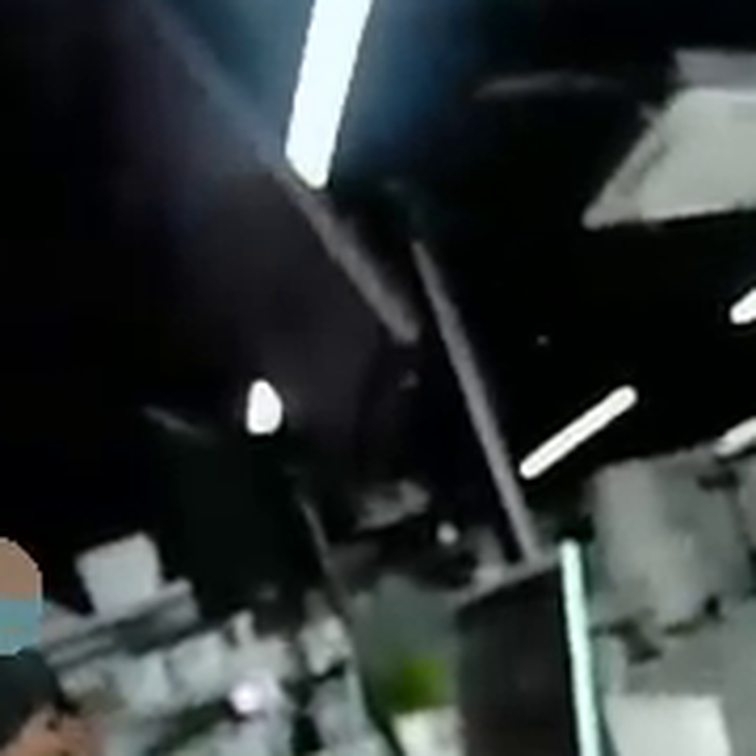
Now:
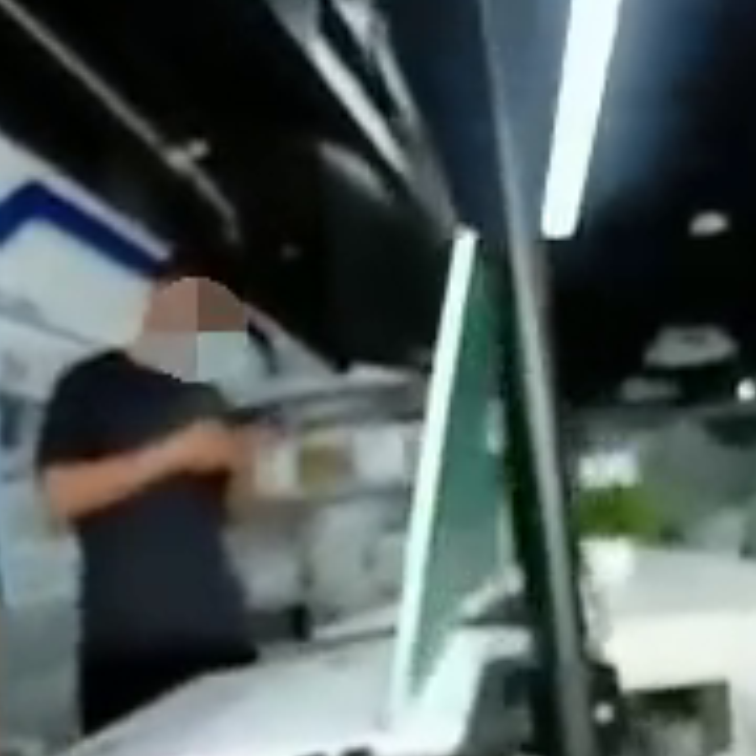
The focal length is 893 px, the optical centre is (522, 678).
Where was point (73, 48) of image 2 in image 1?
out of view
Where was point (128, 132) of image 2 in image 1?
out of view
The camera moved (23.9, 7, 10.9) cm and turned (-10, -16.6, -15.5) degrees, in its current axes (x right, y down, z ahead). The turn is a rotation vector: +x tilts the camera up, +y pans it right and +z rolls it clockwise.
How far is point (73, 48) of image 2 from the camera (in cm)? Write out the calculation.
In image 1: out of view, so can't triangulate
Depth ≈ 235.2 cm
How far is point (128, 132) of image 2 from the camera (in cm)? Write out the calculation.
In image 1: out of view, so can't triangulate
Depth ≈ 296.8 cm
